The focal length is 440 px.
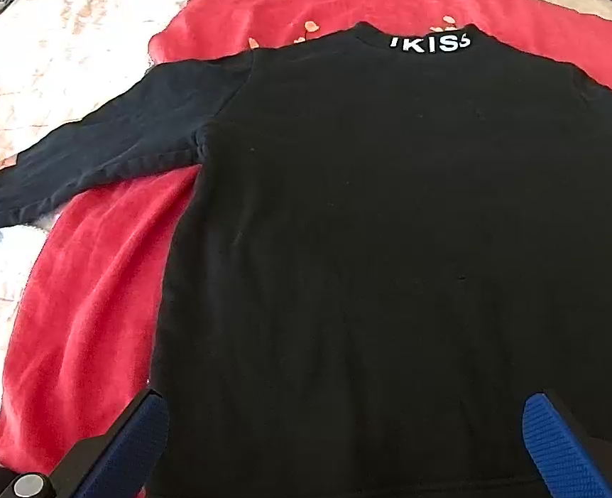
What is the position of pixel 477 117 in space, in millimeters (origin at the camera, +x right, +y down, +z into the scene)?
(149, -118, 353)

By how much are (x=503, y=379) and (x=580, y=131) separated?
0.266 meters

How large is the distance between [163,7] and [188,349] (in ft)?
1.889

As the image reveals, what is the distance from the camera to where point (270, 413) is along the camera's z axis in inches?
8.55

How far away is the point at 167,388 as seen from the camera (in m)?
0.221

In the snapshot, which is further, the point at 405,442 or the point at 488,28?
the point at 488,28

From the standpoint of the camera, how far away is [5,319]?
10.73 inches

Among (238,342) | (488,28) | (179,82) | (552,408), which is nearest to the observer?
(552,408)

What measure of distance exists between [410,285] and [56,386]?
0.745ft

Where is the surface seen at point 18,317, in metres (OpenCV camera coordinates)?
(-0.200, 0.044, 0.252)

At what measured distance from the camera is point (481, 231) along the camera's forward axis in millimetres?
277

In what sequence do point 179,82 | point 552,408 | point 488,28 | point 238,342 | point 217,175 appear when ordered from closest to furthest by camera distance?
point 552,408 → point 238,342 → point 217,175 → point 179,82 → point 488,28

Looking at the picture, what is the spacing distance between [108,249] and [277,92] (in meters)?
0.201

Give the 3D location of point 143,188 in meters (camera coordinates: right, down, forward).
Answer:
(-0.125, -0.047, 0.317)

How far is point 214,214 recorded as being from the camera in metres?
0.283

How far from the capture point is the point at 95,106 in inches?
16.96

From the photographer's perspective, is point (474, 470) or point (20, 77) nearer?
point (474, 470)

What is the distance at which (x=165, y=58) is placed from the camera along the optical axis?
424 mm

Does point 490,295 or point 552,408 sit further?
point 490,295

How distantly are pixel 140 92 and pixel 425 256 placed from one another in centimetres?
31.2

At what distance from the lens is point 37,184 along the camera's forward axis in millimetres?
339

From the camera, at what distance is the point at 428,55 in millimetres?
420

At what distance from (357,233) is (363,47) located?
0.835 ft
